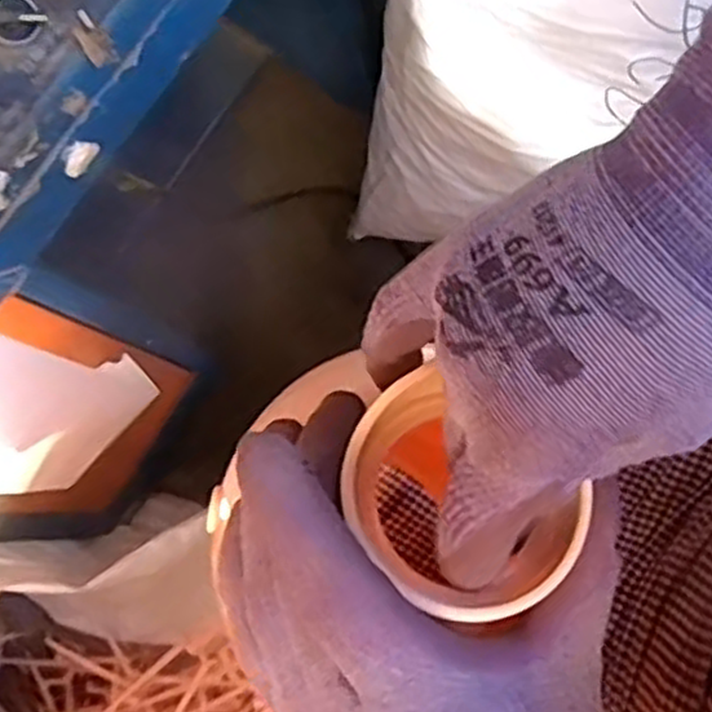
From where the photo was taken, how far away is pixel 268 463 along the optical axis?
0.22 metres

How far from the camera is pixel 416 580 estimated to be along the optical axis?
236mm

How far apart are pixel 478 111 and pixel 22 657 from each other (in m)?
0.66

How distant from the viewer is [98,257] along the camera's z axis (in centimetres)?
94.5

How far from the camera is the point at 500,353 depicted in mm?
183

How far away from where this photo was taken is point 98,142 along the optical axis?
1.802 feet

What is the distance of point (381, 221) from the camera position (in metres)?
0.88

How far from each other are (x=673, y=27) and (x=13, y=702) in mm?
847

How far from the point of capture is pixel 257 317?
3.375 ft

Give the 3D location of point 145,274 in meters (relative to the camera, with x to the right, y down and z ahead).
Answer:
(-0.225, -0.094, 0.972)

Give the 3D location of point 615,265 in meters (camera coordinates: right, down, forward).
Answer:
(0.056, -0.020, 0.171)

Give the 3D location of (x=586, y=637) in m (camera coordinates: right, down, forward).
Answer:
(0.068, 0.082, 0.244)

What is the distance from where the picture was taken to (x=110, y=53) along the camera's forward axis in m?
0.51

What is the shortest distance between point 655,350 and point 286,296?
881mm

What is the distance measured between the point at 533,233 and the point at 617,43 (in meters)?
0.41

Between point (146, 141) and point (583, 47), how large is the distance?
548 mm

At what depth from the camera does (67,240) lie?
92.6 cm
